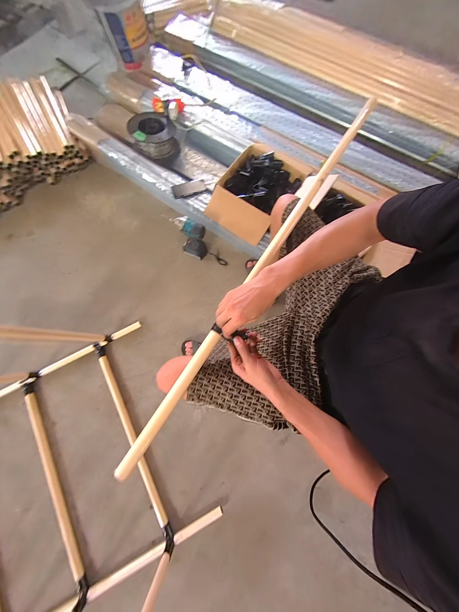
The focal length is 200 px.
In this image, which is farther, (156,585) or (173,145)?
(173,145)

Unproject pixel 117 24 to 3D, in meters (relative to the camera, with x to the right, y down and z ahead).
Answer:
(-0.614, -1.544, 1.099)

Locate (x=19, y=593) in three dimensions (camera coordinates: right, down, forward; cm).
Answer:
(-77.0, 105.2, 73.4)

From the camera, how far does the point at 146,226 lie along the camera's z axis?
3.522 feet

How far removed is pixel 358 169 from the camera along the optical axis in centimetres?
108.1

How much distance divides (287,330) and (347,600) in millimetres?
1142

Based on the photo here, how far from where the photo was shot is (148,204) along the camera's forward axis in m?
1.105

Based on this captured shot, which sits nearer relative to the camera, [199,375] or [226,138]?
[199,375]

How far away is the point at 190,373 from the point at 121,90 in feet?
5.265

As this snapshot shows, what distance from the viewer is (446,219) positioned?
257 mm

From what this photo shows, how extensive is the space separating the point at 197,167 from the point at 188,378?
1103mm

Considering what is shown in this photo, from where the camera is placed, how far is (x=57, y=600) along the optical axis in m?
0.745

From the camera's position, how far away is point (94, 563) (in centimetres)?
77.1

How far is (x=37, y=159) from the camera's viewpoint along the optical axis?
39.91 inches

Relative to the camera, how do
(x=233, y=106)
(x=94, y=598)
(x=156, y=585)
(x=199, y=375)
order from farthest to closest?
(x=233, y=106)
(x=94, y=598)
(x=156, y=585)
(x=199, y=375)

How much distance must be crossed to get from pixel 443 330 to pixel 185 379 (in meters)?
0.400

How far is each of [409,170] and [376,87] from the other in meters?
0.609

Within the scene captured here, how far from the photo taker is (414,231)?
0.287 meters

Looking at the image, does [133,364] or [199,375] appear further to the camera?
[133,364]

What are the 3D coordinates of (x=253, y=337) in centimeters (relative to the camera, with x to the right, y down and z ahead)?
(5.3, 7.0, 44.3)

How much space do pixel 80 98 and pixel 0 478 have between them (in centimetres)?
220.5

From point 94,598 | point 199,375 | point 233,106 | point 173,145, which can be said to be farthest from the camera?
point 233,106

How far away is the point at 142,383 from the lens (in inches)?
36.17
